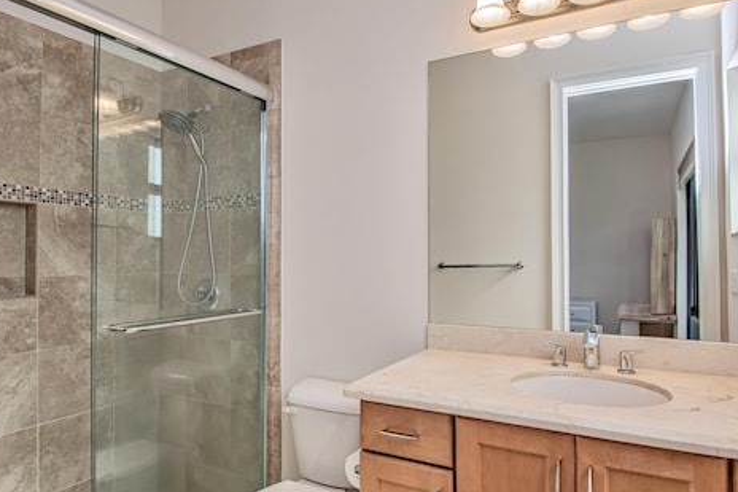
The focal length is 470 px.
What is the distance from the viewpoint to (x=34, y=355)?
2.05m

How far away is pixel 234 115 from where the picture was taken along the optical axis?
7.09 feet

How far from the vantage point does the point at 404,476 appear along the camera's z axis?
125 centimetres

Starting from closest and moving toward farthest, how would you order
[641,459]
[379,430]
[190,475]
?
[641,459] < [379,430] < [190,475]

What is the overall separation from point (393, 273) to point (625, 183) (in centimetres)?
92

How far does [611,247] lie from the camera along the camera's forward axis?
4.99 feet

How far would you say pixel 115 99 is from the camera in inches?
69.4

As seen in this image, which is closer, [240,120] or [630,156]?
[630,156]

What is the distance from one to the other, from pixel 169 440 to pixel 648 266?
1.94 m

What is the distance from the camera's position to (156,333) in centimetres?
191

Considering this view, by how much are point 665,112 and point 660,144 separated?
10 centimetres

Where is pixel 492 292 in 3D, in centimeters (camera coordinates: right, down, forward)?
(46, 17, 171)

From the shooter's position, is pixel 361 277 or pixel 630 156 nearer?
pixel 630 156

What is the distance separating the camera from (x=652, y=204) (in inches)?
57.4

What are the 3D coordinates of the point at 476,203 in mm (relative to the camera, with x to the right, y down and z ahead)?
(411, -163, 1747)

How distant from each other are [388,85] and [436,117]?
0.27 meters

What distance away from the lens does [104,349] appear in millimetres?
1750

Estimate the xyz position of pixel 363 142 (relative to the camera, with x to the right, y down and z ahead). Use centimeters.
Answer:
(-2, -44, 198)

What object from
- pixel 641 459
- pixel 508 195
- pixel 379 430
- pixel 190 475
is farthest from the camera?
pixel 190 475

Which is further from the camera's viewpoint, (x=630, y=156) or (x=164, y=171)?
(x=164, y=171)

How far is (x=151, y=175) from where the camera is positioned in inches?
74.6

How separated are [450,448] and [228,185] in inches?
58.1

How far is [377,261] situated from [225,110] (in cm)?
96
